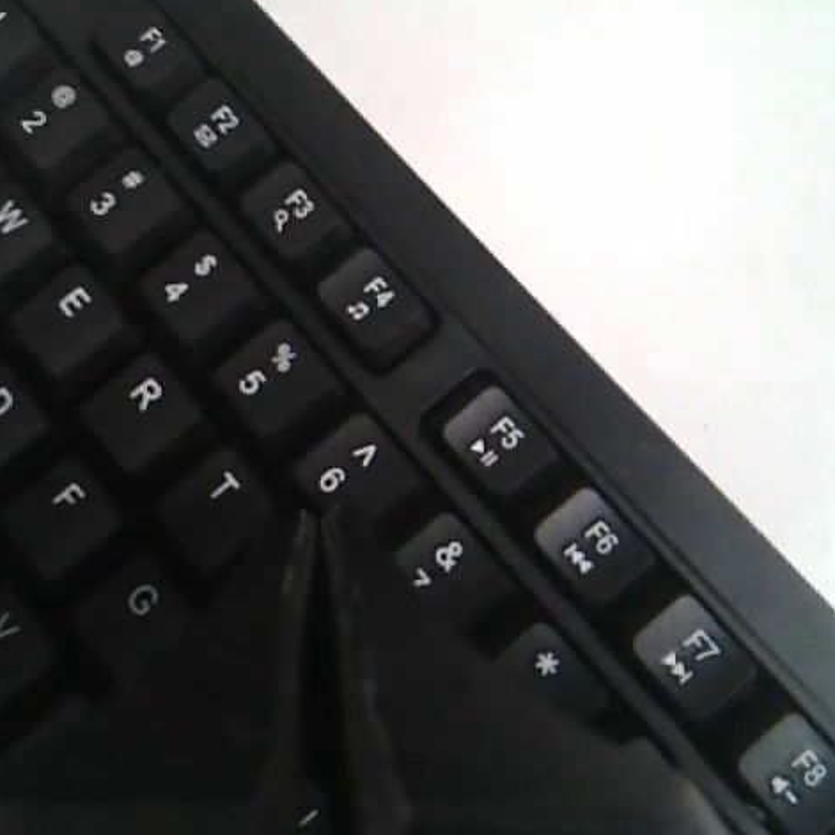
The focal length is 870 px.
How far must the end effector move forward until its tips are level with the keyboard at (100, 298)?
1.3 in
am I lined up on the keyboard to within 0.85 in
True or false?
false
